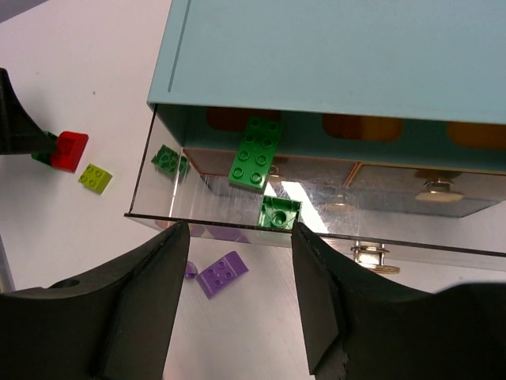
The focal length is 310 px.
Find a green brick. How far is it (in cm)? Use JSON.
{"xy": [262, 134], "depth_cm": 27.4}
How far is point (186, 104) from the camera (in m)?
0.214
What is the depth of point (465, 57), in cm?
20.9
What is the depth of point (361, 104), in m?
0.204
